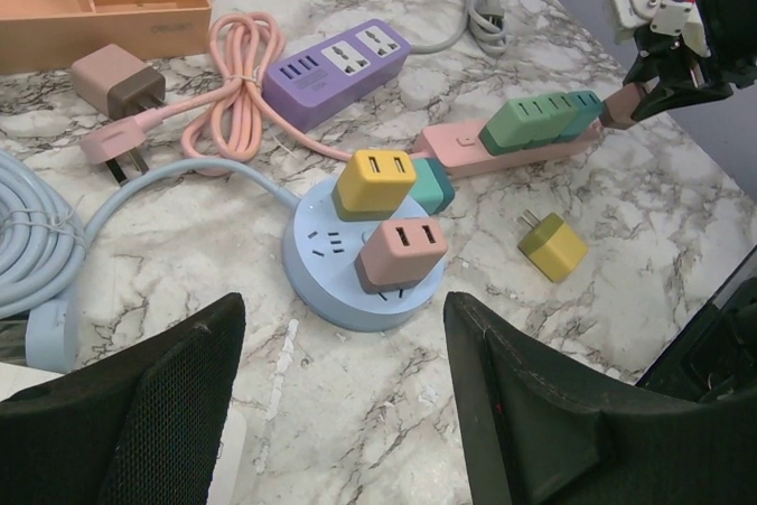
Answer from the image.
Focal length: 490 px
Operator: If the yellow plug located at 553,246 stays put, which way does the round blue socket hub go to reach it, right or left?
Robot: Right
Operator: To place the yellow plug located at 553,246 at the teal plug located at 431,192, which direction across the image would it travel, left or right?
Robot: Left
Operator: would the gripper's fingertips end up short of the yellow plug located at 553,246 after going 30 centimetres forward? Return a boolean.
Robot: False
